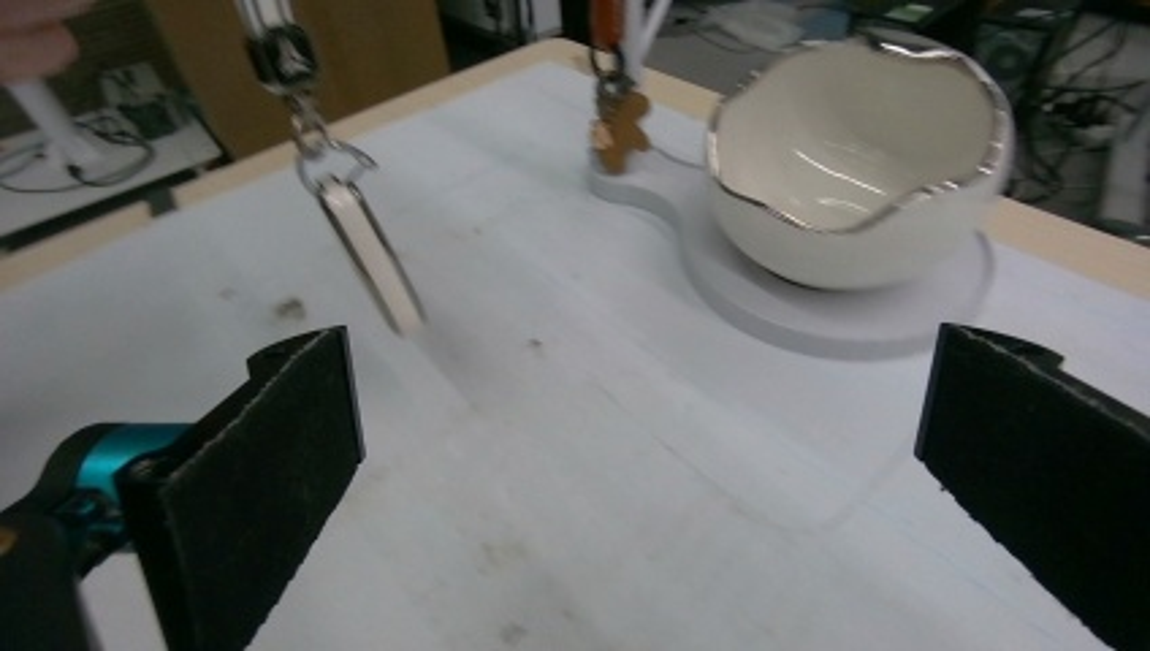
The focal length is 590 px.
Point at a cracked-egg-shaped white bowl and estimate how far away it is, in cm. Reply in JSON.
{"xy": [861, 142], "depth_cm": 32.9}
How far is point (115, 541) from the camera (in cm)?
6.0
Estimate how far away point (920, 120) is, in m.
0.287
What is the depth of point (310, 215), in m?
0.430
